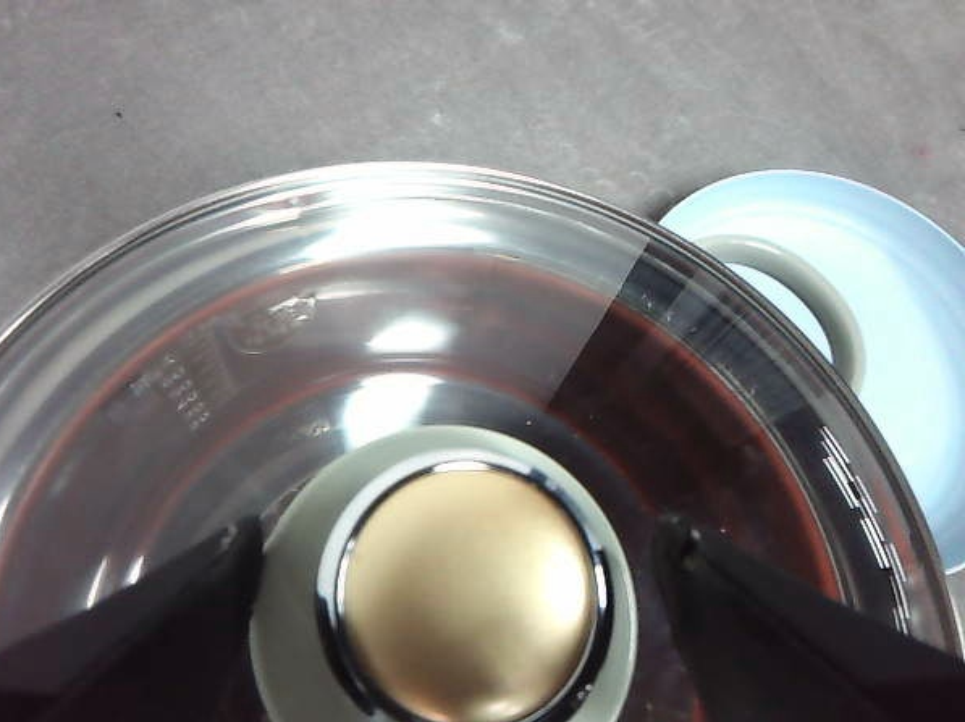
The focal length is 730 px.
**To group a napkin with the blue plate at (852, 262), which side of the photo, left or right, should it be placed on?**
right

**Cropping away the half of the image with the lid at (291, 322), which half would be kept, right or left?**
right

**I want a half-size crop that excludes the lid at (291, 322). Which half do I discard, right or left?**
left

